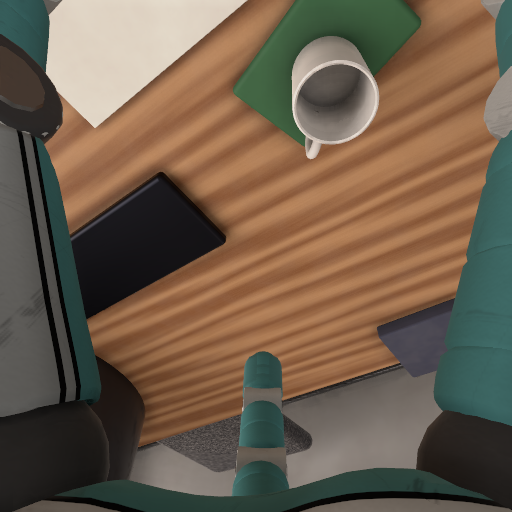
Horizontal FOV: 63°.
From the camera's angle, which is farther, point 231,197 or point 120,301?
point 120,301

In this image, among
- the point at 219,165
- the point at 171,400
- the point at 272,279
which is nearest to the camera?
the point at 219,165

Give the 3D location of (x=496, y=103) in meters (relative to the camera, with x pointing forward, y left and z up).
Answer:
(0.061, -0.035, 0.022)

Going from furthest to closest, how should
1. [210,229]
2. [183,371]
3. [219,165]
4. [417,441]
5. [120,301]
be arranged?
1. [417,441]
2. [183,371]
3. [120,301]
4. [210,229]
5. [219,165]

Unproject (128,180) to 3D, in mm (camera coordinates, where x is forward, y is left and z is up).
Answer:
(638, 196, 116)

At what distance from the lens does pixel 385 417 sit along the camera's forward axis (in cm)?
209.9

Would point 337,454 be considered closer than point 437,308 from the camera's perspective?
No

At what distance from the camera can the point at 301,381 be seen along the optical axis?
1008 millimetres

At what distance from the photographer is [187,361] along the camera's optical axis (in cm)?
96.7

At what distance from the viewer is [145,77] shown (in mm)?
527

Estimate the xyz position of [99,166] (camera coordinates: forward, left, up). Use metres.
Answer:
(0.624, 0.235, 0.134)

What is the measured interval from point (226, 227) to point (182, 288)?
0.178 meters

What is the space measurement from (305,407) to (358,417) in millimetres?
348

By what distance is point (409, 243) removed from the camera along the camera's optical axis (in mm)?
703

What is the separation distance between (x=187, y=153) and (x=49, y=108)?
561 millimetres

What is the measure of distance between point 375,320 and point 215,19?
0.616 meters

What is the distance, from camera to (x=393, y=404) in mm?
2116

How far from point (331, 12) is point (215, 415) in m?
1.001

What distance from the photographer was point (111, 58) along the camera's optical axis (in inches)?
20.19

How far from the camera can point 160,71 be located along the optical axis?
0.521m

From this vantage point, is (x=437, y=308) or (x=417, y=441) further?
(x=417, y=441)

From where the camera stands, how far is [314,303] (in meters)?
0.815

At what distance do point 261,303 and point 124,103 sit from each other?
0.441 meters
